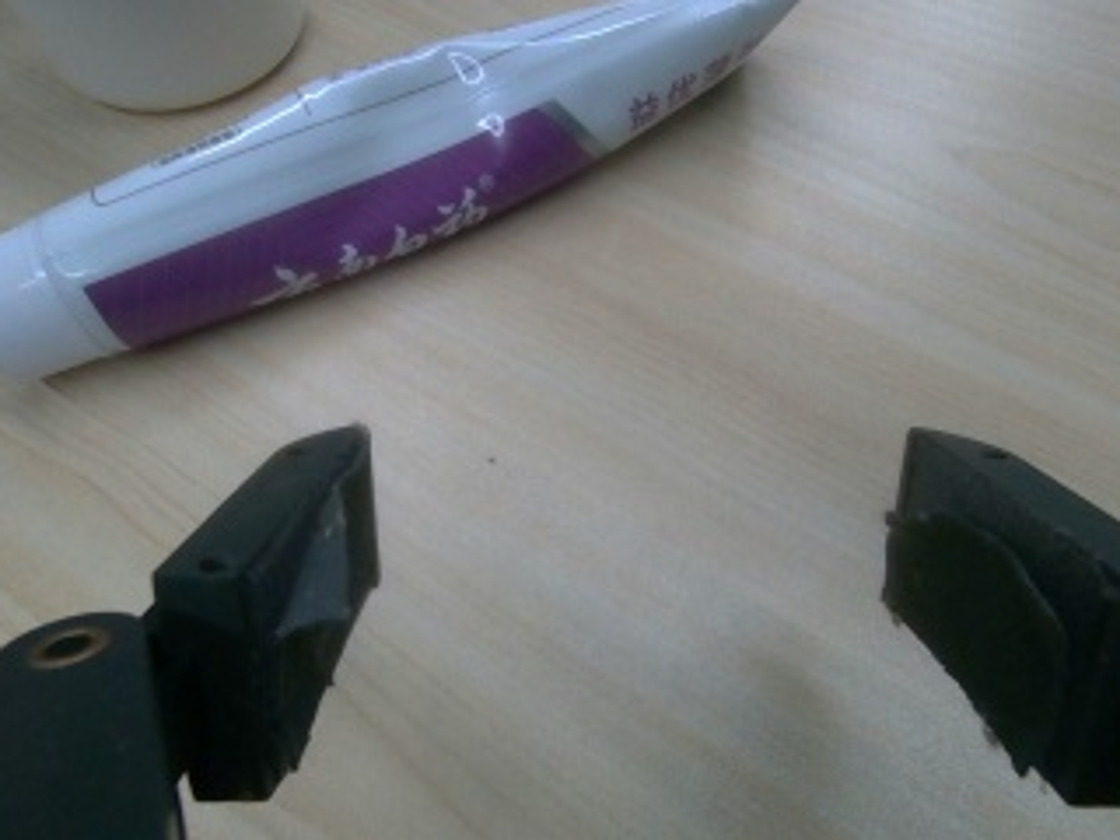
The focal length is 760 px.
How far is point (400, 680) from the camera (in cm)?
13.2
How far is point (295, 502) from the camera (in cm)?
7.5
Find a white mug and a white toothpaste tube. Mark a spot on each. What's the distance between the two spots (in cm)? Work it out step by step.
White mug: pixel (148, 54), depth: about 19.0 cm
White toothpaste tube: pixel (411, 145), depth: about 15.9 cm
Gap across the image: about 8.0 cm
Depth gap = 19.0 - 15.9 = 3.1 cm
Total distance = sqrt(gap across the image^2 + depth gap^2) = sqrt(8.0^2 + 3.1^2) = 8.6 cm
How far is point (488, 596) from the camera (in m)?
0.139
